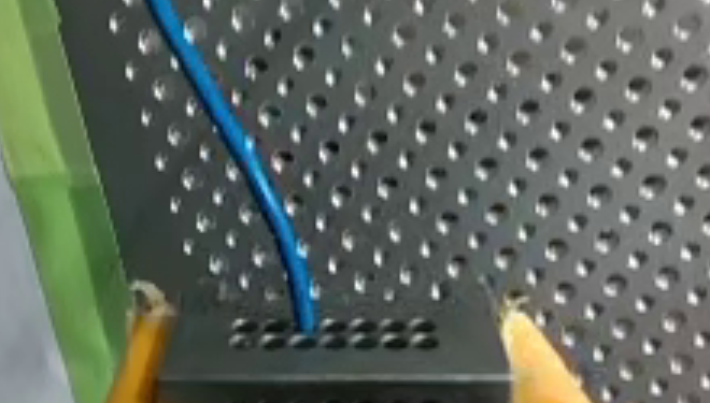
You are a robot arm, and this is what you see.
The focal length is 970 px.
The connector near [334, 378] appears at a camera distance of 12cm.
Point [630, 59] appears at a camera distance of 37cm.
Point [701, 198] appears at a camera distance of 38cm.
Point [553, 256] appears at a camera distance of 40cm.
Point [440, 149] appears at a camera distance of 39cm.
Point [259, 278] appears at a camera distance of 42cm.
